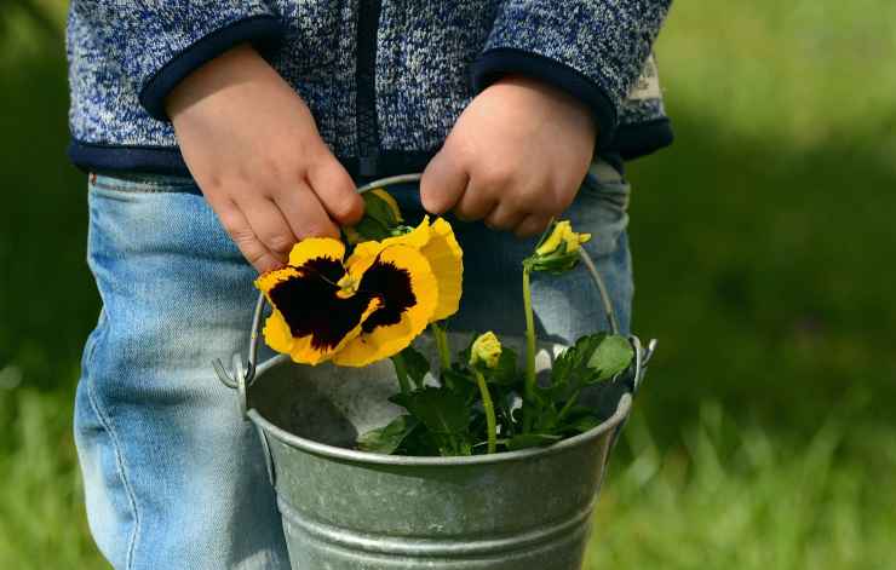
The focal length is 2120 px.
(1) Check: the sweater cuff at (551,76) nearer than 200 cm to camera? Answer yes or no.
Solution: yes
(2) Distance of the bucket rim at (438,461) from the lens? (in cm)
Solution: about 96.3 cm
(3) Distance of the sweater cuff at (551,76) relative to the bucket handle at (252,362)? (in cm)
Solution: about 20.9 cm
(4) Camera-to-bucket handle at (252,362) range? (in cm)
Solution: about 104.9 cm
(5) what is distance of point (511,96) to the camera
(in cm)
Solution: about 107.7 cm
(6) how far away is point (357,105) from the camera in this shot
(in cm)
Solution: about 113.9 cm
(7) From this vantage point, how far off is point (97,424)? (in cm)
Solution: about 121.8 cm
